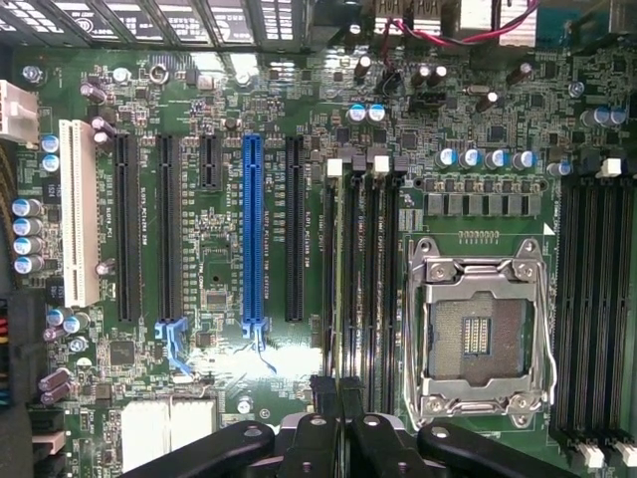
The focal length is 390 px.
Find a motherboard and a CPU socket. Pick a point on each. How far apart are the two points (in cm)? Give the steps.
Motherboard: at (341, 213), depth: about 19.3 cm
CPU socket: at (476, 351), depth: about 20.5 cm
Offset across the image: about 10.1 cm
Depth offset = 20.5 - 19.3 = 1.2 cm
Distance = sqrt(offset across the image^2 + depth offset^2) = sqrt(10.1^2 + 1.2^2) = 10.2 cm
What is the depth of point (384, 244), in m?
0.200
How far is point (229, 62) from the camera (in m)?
0.192
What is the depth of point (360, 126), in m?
0.198
